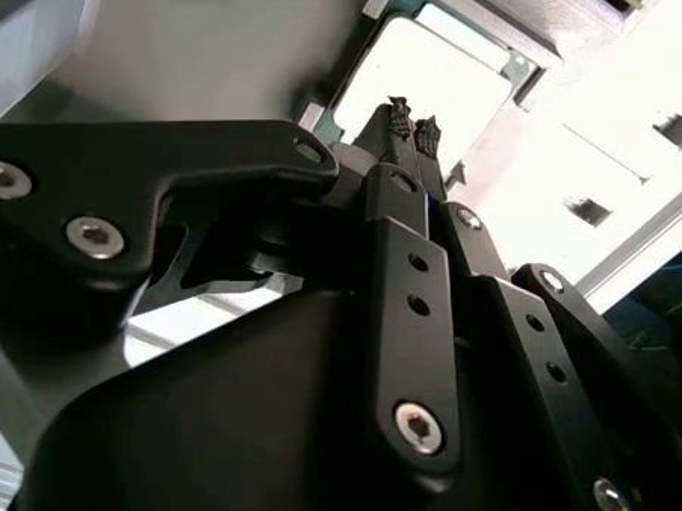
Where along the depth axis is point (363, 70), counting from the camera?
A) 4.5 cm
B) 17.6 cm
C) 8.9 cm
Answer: B
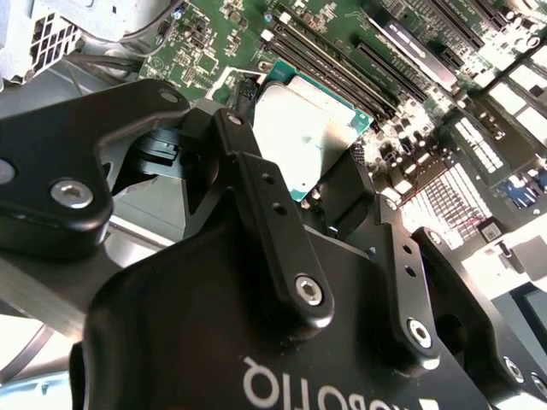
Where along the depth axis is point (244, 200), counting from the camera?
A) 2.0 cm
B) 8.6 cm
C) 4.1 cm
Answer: B
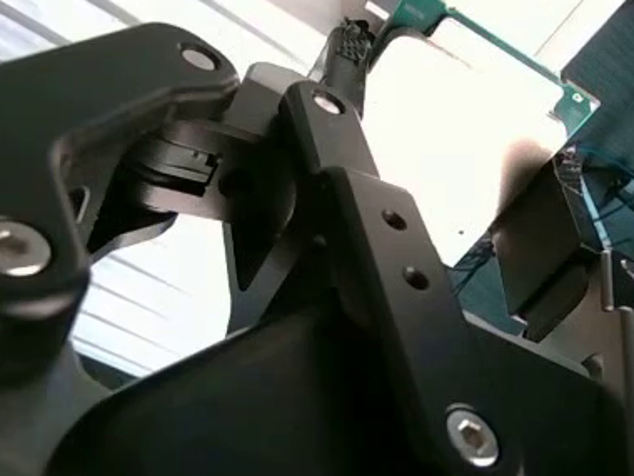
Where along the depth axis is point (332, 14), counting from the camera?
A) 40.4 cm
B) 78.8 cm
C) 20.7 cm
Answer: A
